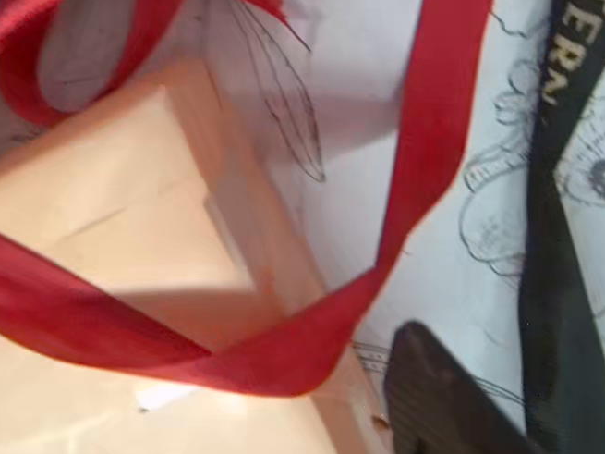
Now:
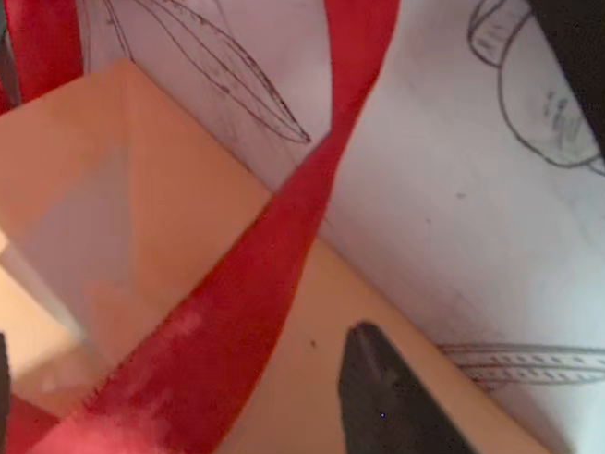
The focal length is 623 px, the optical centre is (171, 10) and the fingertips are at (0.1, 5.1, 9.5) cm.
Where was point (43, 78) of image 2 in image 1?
[134, 36]
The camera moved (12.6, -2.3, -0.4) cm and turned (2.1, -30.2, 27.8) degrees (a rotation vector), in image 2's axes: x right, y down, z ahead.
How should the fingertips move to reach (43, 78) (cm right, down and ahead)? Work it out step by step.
Match in image 1: (134, 36)
Lens distortion: small
Without the rotation = (134, 36) rotated by (-2.1, 30.2, -27.8) degrees = (497, -7)
Parallax in x = 497 - 43 = 454 px
Pixels from centre = 497 - 171 = 326 px
Depth = (focal length · move right - pixels from centre · move ahead) / parallax = (623 · 12.6 - 326 · (-0.4)) / 454 = (7849.8 - (-130.4)) / 454 = 7980.2 / 454 = 17.6 cm
Right of the camera = (x - centre x) · depth / focal length = (43 - 171) · 17.6 / 623 = -3.6 cm
Down from the camera = (y - centre y) · depth / focal length = (78 - 10) · 17.6 / 623 = 1.9 cm
Offset = (right, down, depth) - fingertips = (-3.6, 1.9, 17.6) - (0.1, 5.1, 9.5) = (-3.7, -3.2, 8.1) cm
Between the fingers? no
